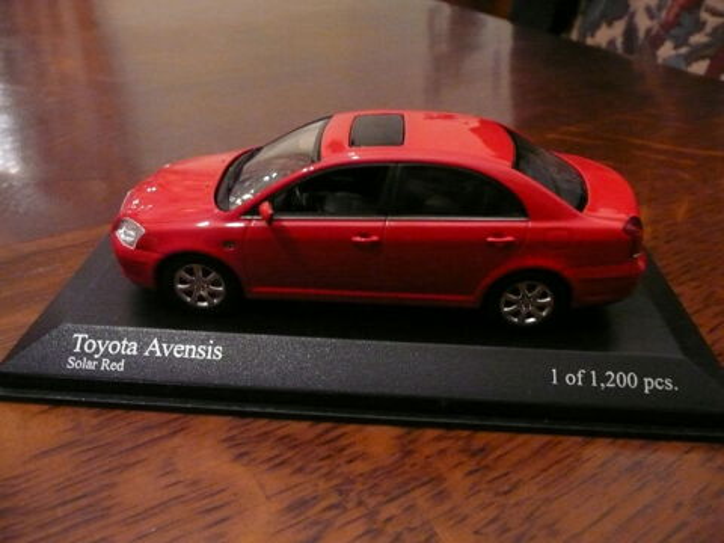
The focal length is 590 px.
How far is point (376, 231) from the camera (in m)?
0.106
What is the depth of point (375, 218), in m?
0.106
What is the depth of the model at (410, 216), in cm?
12.3
